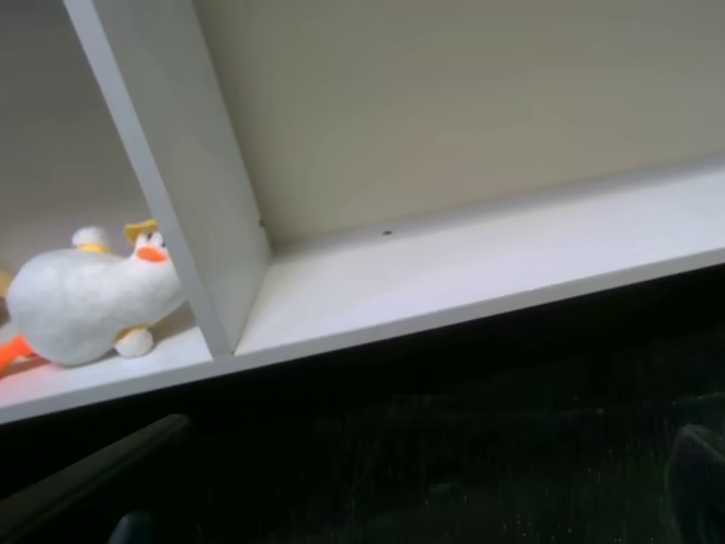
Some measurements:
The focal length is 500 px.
Operator: Does the white duck plush at x=89, y=296 show up to the right of the hand in the frame? (yes/no)
Robot: No
Operator: In the image, should the white duck plush at x=89, y=296 move up or down to reach the white divider at x=139, y=35?
Robot: Up
Operator: Relative to the gripper, is the white divider at x=139, y=35 positioned on the left or the right in this image?
Robot: Left
